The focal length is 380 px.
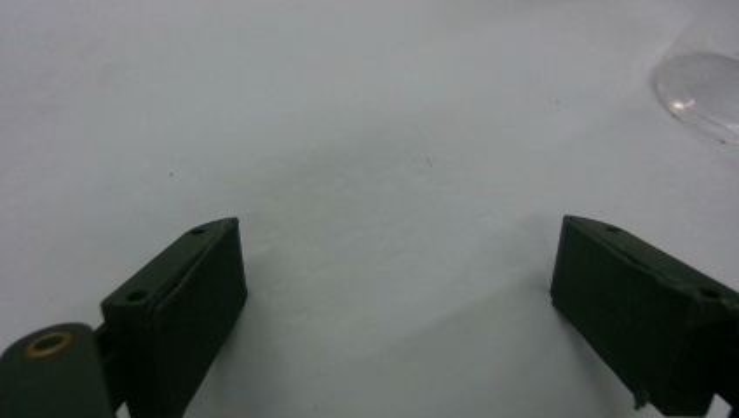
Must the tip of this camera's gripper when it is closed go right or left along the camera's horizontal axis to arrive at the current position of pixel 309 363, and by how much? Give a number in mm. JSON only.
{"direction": "left", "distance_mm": 25}

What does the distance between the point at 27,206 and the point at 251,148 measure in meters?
0.073

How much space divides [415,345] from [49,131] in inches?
5.80

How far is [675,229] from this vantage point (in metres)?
0.117

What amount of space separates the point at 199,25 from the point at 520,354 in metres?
0.179

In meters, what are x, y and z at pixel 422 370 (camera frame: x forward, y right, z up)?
(0.097, 0.014, -0.041)

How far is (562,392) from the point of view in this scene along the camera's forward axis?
9.4 centimetres

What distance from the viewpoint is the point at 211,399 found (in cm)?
9.3

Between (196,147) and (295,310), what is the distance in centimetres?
7.0

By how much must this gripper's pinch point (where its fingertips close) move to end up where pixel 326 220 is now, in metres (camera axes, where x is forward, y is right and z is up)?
(0.005, -0.023, 0.004)

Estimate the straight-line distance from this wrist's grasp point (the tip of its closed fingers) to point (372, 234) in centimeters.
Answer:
0.9

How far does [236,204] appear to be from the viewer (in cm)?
12.1

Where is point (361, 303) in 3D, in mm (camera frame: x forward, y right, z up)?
(106, -2, -26)

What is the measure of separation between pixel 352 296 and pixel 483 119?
0.268ft

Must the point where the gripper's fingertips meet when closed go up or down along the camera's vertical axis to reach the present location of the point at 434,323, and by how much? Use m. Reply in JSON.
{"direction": "down", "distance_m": 0.024}

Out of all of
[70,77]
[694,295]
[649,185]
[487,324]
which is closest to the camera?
[694,295]

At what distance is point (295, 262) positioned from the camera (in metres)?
0.112

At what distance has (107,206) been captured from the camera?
12.0 cm

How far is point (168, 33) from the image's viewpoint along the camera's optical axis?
0.163 m

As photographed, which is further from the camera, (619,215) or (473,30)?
(473,30)

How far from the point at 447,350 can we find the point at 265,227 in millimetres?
64

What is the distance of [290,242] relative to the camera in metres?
0.115

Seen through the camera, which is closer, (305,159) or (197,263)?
(197,263)

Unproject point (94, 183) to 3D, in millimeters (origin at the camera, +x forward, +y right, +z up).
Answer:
(125, -91, 9)

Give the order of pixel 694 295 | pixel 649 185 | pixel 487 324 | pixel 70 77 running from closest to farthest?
pixel 694 295 → pixel 487 324 → pixel 649 185 → pixel 70 77

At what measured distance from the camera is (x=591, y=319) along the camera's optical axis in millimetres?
79

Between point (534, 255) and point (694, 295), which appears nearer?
point (694, 295)
